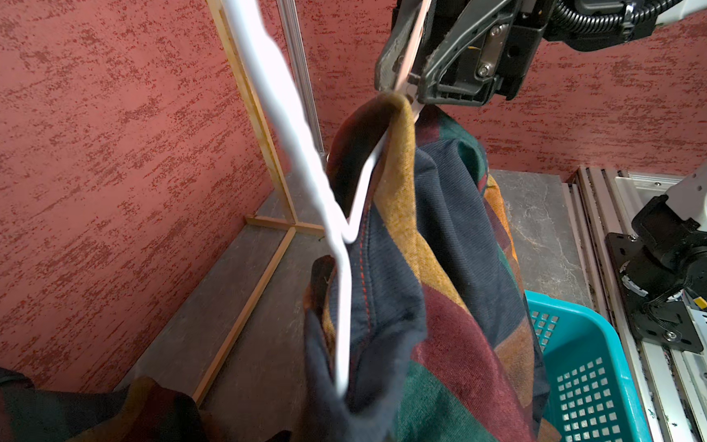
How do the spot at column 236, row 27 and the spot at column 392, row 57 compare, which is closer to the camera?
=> the spot at column 236, row 27
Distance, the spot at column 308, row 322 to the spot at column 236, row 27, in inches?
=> ~3.1 in
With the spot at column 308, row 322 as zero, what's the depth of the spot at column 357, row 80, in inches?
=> ~25.9 in
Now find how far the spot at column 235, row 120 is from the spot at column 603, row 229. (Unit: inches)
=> ~31.3 in
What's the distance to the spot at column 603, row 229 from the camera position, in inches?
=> ~22.6 in
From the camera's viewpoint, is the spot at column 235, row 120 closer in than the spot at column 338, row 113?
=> yes
